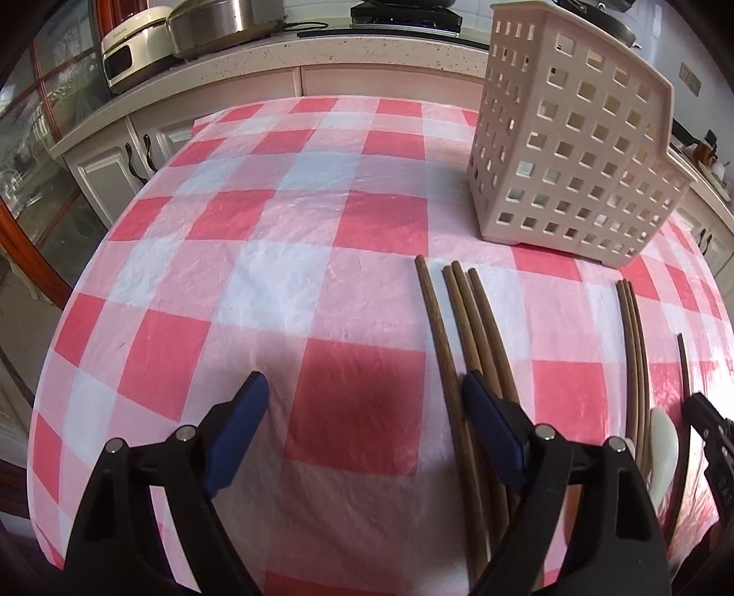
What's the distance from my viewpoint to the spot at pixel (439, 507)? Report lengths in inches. about 4 inches
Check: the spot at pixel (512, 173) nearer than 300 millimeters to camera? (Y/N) Y
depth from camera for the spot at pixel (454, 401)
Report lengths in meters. about 0.12 meters
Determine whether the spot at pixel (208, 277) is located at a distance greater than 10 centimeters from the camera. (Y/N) Y
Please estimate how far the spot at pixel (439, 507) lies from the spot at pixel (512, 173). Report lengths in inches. about 6 inches
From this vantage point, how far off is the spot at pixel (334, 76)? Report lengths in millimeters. about 298 millimeters
